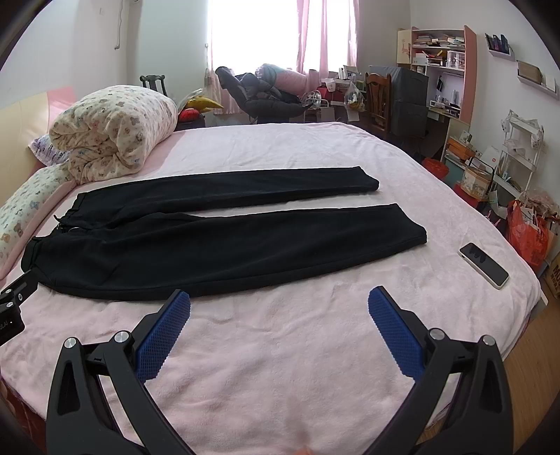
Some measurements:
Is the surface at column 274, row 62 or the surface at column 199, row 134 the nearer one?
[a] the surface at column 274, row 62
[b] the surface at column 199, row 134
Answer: [b]
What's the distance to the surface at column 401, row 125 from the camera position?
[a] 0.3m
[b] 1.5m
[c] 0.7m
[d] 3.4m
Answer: [b]
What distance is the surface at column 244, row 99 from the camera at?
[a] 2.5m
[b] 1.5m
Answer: [b]
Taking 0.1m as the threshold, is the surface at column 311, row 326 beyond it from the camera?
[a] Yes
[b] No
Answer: [a]
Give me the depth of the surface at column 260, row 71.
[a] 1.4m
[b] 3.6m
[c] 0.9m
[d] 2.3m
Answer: [a]
